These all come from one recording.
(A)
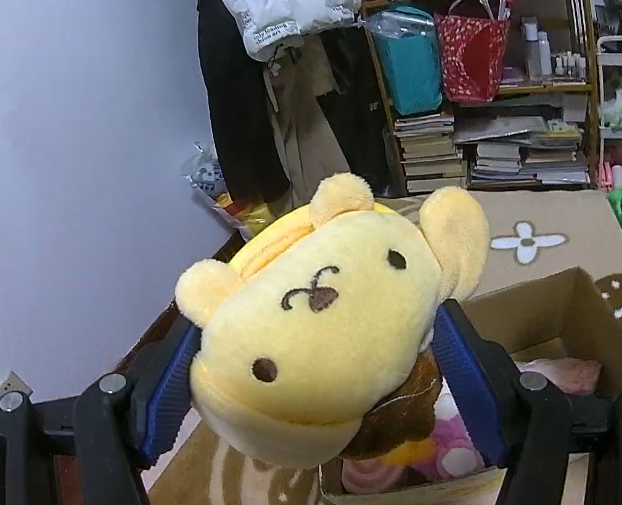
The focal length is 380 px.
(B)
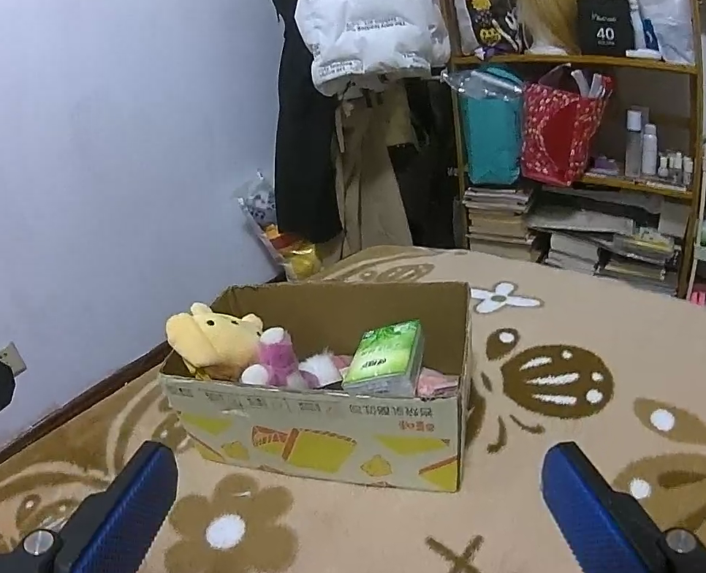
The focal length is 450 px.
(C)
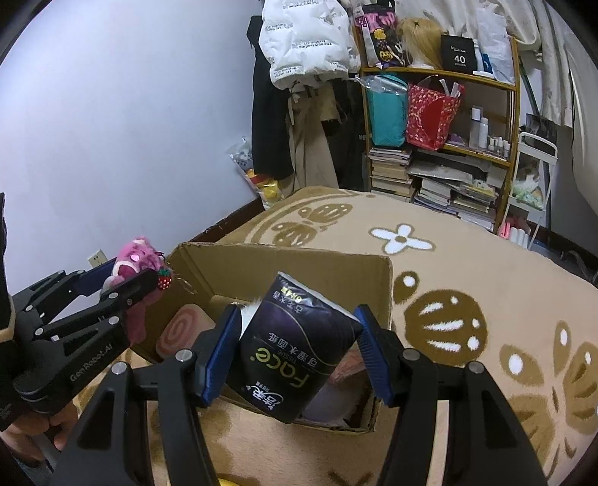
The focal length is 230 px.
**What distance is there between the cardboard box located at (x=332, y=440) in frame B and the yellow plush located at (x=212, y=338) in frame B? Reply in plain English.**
Straight-line distance, the cardboard box located at (x=332, y=440) in frame B to the yellow plush located at (x=212, y=338) in frame B: 12.7 cm.

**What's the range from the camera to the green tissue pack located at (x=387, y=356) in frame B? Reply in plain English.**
Measured from the camera, the green tissue pack located at (x=387, y=356) in frame B is 34.3 cm away.

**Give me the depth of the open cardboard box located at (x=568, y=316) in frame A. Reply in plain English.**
Judging by eye, the open cardboard box located at (x=568, y=316) in frame A is 31.2 cm from the camera.

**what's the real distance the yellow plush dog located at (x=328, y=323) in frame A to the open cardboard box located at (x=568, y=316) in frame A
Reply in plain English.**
In the real scene, the yellow plush dog located at (x=328, y=323) in frame A and the open cardboard box located at (x=568, y=316) in frame A are separated by 33.5 cm, point to point.

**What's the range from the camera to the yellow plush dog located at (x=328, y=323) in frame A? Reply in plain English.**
The estimated depth of the yellow plush dog located at (x=328, y=323) in frame A from the camera is 9.4 cm.

